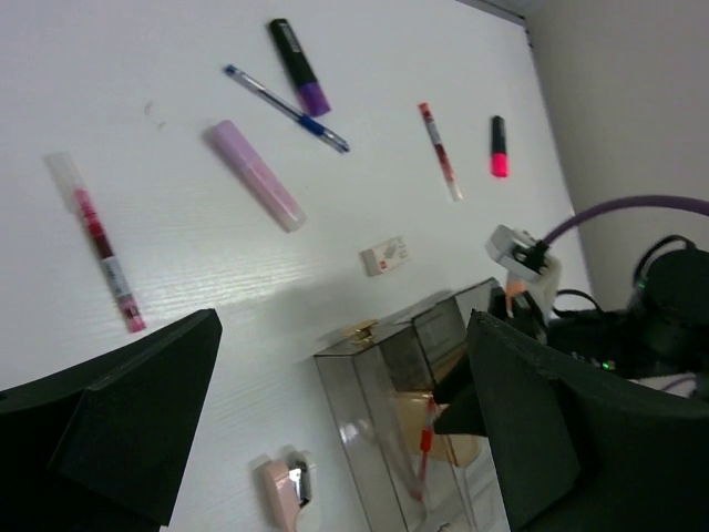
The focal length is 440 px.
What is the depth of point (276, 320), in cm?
40.3
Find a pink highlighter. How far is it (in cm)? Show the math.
Position in the image: (242, 155)
Edges: (217, 125), (299, 227)
Span in pixels = sqrt((299 - 217)**2 + (227 - 125)**2) = 131 px
Real span ~ 11.7 cm
Distance from the camera = focal length * real span / span in pixels = 440 * 11.7 / 131 = 39.3 cm
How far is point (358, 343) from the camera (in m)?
0.407
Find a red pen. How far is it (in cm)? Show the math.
Position in the image: (60, 161)
Edges: (56, 154), (142, 329)
Span in pixels = sqrt((142 - 56)**2 + (329 - 154)**2) = 195 px
Real span ~ 14.2 cm
Distance from the camera = focal length * real span / span in pixels = 440 * 14.2 / 195 = 32.0 cm
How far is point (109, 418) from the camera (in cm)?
8.7
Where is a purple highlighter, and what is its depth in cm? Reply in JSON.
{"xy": [314, 100], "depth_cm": 45.8}
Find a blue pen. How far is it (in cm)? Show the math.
Position in the image: (318, 130)
Edges: (225, 67), (349, 150)
Span in pixels = sqrt((349 - 225)**2 + (150 - 67)**2) = 149 px
Real span ~ 15.0 cm
Distance from the camera = focal length * real span / span in pixels = 440 * 15.0 / 149 = 44.3 cm
